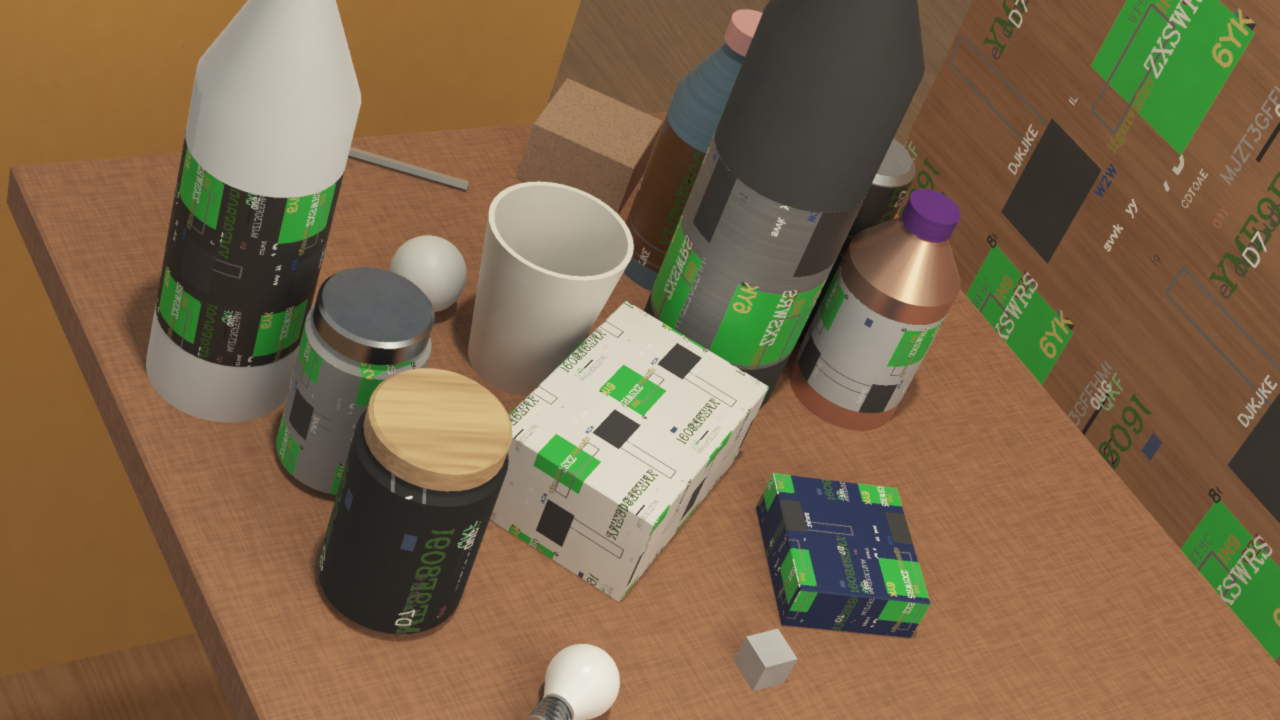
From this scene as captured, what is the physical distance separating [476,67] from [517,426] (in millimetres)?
729

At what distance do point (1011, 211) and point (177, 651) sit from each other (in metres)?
1.038

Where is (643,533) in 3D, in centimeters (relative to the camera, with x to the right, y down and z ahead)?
(0.2, 8.5, 92.2)

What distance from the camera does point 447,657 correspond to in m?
0.897

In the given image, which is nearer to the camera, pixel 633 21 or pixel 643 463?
pixel 643 463

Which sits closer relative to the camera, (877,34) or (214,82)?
(214,82)

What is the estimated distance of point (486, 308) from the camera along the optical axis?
1014mm

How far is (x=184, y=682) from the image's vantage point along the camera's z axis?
1943 mm

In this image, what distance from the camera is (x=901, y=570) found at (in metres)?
0.990

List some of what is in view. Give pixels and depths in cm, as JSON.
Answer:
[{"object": "jar", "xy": [347, 366], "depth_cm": 88.9}, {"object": "box", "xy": [590, 144], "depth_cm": 116.2}]

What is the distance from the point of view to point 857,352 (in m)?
1.071

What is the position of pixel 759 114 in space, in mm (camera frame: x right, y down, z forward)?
(61, -125, 959)

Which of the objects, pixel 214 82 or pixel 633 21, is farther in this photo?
pixel 633 21

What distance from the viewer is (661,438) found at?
37.90 inches

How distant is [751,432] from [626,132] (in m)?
0.223

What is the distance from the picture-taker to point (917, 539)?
3.463 ft

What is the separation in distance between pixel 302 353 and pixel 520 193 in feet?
0.571

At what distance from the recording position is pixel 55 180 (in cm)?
106.0
